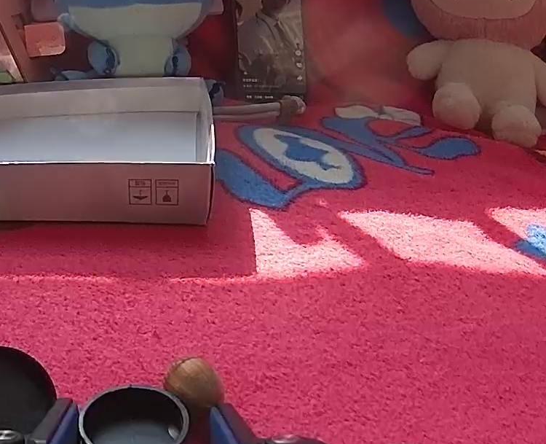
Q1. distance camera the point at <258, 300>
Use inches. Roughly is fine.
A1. roughly 9 in

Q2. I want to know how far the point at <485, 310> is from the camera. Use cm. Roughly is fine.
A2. roughly 24 cm

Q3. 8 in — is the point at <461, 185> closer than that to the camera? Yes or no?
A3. no

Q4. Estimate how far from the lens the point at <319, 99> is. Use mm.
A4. roughly 572 mm

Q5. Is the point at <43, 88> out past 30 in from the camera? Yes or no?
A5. no

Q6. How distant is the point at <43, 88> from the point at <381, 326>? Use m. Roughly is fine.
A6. roughly 0.38 m

